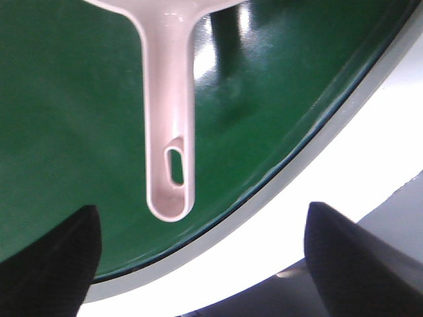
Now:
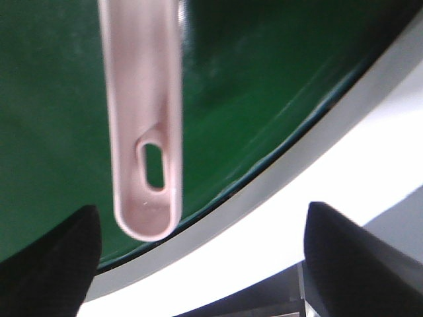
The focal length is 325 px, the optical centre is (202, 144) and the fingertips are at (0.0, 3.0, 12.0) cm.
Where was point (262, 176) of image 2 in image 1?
[272, 181]
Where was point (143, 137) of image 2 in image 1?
[169, 144]
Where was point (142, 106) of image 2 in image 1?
[169, 122]
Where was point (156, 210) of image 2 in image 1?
[177, 199]
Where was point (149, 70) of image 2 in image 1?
[175, 97]
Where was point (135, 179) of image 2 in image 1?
[162, 175]
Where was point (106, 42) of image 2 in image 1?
[146, 78]
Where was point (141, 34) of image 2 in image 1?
[171, 72]
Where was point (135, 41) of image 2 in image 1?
[166, 78]
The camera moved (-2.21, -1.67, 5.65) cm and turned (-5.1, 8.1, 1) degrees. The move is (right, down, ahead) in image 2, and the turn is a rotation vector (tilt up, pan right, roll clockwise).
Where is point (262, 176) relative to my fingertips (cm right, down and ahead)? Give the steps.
Same point in image 1: (272, 181)
Lens distortion: small
Corrected for the turn = (272, 181) rotated by (5.1, -8.1, -1) degrees = (225, 151)
Parallax in x = 225 - 262 = -37 px
Pixels from centre = 225 - 202 = 23 px
Depth = (focal length * move right - pixels from centre * move ahead) / parallax = (325 * (-2.21) - 23 * 5.65) / (-37) = (-718.25 - 129.95) / (-37) = -848.2 / (-37) = 22.9 cm
Right of the camera = (x - centre x) * depth / focal length = (262 - 202) * 22.9 / 325 = 4.2 cm
Down from the camera = (y - centre y) * depth / focal length = (176 - 144) * 22.9 / 325 = 2.3 cm
Offset = (right, down, depth) - fingertips = (4.2, 2.3, 22.9) - (0.0, 3.0, 12.0) = (4.2, -0.7, 10.9) cm
Between the fingers? no
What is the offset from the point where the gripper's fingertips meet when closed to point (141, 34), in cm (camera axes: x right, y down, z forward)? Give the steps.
Same point in image 1: (171, 72)
Lens distortion: small
Corrected for the turn = (171, 72) rotated by (5.1, -8.1, -1) degrees = (121, 40)
Parallax in x = 121 - 141 = -20 px
Pixels from centre = 121 - 202 = -81 px
Depth = (focal length * move right - pixels from centre * move ahead) / parallax = (325 * (-2.21) - (-81) * 5.65) / (-20) = (-718.25 - (-457.65)) / (-20) = -260.6 / (-20) = 13.0 cm
Right of the camera = (x - centre x) * depth / focal length = (141 - 202) * 13.0 / 325 = -2.4 cm
Down from the camera = (y - centre y) * depth / focal length = (34 - 144) * 13.0 / 325 = -4.4 cm
Offset = (right, down, depth) - fingertips = (-2.4, -4.4, 13.0) - (0.0, 3.0, 12.0) = (-2.4, -7.4, 1.0) cm
Between the fingers? no
